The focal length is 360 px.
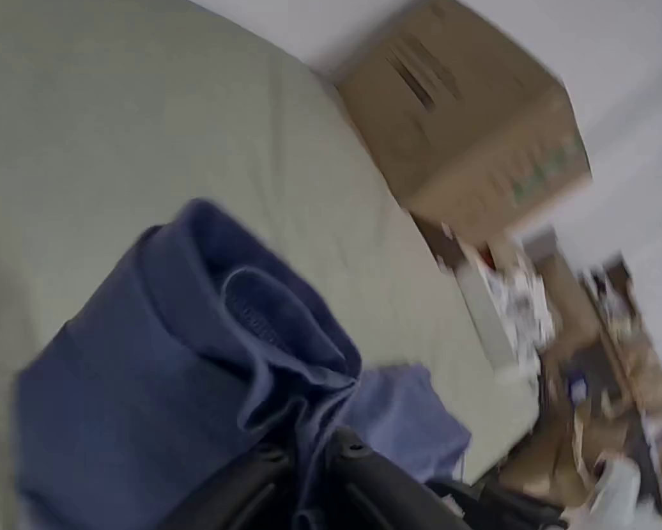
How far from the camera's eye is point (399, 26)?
0.976 metres

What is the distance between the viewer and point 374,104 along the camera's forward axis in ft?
3.271

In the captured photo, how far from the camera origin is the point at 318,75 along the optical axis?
1.111m

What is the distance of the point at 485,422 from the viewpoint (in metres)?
0.606

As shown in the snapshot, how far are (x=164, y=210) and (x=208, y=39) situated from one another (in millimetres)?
578

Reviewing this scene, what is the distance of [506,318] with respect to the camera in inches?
32.02

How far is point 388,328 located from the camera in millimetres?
542

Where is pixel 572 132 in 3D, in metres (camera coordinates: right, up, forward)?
(0.626, 0.345, 0.772)

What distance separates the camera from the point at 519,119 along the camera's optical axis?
0.696m

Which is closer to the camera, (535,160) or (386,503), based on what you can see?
(386,503)

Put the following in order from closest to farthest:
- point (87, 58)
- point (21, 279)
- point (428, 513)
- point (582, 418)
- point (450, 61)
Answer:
point (428, 513)
point (21, 279)
point (87, 58)
point (450, 61)
point (582, 418)

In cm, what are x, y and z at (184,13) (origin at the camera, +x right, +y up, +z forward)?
(-34.8, 62.9, 71.3)

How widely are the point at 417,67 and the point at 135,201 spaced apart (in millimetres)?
869

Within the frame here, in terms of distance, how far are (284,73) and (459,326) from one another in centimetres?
77.4

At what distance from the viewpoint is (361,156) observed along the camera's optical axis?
2.972ft

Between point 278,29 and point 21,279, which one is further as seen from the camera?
point 278,29

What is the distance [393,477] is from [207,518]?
43mm

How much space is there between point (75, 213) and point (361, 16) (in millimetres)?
1055

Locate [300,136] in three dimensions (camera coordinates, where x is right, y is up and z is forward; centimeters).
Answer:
(-6.0, 26.4, 71.4)

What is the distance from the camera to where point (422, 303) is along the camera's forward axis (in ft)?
2.216

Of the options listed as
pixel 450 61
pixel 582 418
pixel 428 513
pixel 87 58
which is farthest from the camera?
pixel 582 418

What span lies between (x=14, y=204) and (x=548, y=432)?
5.783 ft

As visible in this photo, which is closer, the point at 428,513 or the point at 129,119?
the point at 428,513
